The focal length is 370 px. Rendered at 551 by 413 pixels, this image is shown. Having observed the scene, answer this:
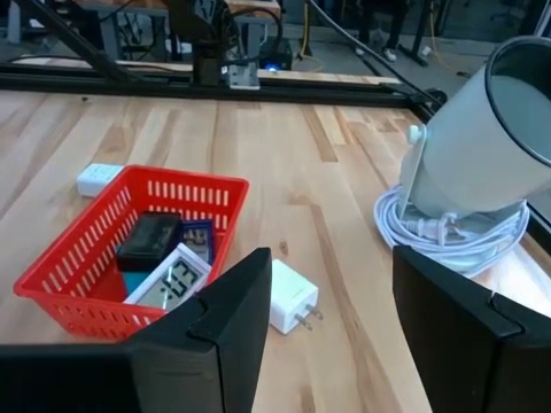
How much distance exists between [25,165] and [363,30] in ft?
14.041

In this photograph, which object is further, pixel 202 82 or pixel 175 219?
pixel 202 82

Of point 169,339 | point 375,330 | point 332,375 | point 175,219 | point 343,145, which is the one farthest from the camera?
point 343,145

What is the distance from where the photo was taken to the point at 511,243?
335 mm

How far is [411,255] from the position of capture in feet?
0.311

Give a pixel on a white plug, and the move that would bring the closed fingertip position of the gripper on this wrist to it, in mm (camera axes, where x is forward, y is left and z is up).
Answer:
[288, 295], offset (169, 9, -48)

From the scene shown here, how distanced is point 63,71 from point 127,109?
16.1cm

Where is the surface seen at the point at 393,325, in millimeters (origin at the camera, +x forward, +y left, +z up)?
(292, -94, -95)

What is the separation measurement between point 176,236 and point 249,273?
0.244 meters

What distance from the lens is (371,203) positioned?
427 millimetres

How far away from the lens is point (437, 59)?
388.0cm

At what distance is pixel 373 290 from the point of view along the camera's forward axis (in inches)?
12.58

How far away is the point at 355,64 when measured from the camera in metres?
3.408

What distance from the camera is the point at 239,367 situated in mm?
73

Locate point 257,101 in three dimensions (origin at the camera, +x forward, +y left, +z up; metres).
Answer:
(0.656, 0.030, 0.183)

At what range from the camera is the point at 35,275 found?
244 mm

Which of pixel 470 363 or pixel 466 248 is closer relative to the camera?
pixel 470 363

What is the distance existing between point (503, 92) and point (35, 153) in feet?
1.659
